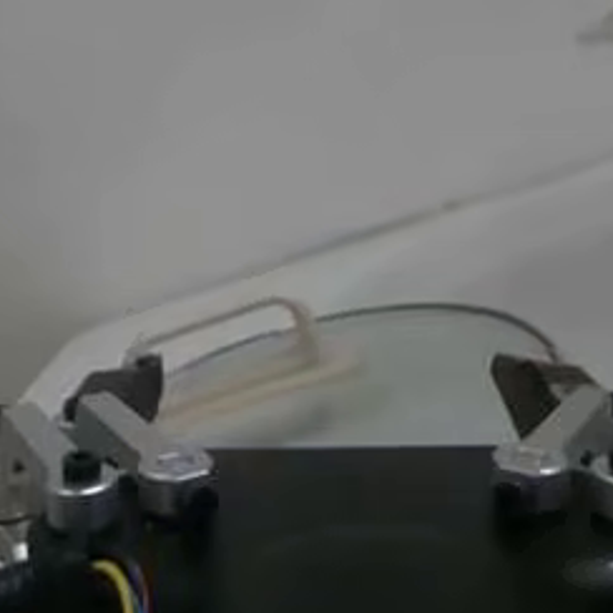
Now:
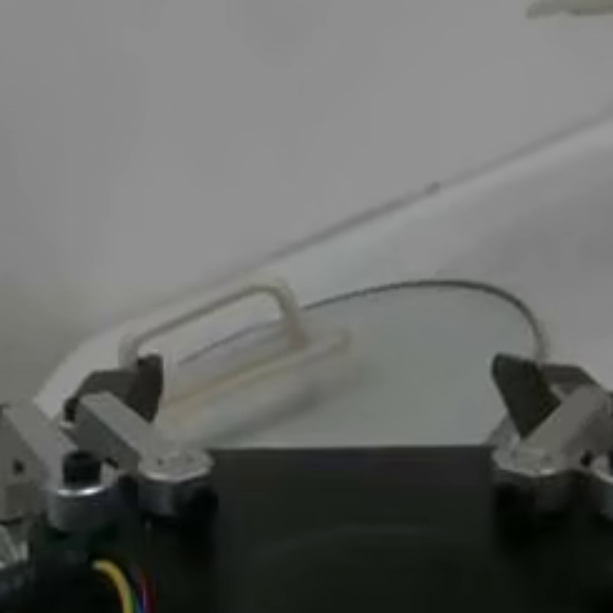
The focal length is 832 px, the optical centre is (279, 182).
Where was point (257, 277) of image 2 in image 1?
[268, 288]
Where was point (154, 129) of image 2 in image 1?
[171, 123]
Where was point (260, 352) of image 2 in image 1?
[269, 368]
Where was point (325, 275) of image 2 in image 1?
[335, 287]
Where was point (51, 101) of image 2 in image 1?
[68, 87]
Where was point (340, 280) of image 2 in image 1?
[350, 294]
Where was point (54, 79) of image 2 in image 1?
[73, 64]
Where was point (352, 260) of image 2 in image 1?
[364, 274]
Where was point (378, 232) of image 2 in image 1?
[391, 247]
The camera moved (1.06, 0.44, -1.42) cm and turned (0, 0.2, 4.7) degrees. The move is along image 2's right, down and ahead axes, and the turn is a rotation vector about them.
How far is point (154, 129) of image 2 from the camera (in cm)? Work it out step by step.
Same point in image 1: (171, 123)
Lens distortion: small
Corrected for the turn = (171, 123) rotated by (0, -0.2, -4.7) degrees = (164, 132)
Parallax in x = 164 - 154 = 10 px
Pixels from centre = 164 - 279 = -115 px
Depth = (focal length * move right - pixels from centre * move ahead) / parallax = (832 * 1.06 - (-115) * (-1.42)) / 10 = (881.92 - 163.3) / 10 = 718.62 / 10 = 71.9 cm
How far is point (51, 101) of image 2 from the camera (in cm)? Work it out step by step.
Same point in image 1: (68, 87)
Lens distortion: small
Corrected for the turn = (68, 87) rotated by (0, -0.2, -4.7) degrees = (58, 105)
Parallax in x = 58 - 51 = 7 px, too small to triangulate
Depth ≈ 71.7 cm
